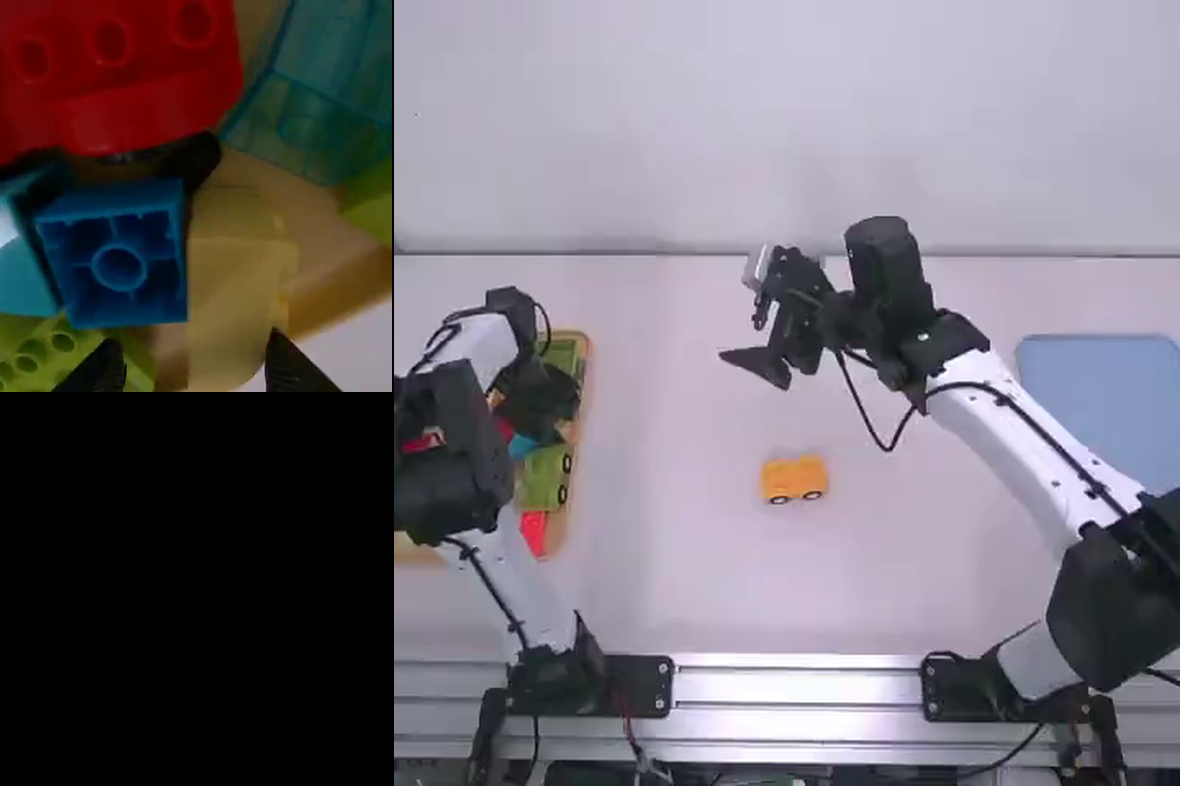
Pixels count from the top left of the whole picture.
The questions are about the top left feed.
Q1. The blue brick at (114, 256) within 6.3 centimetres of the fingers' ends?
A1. yes

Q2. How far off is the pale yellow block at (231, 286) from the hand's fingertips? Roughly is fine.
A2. About 1 inch straight-line.

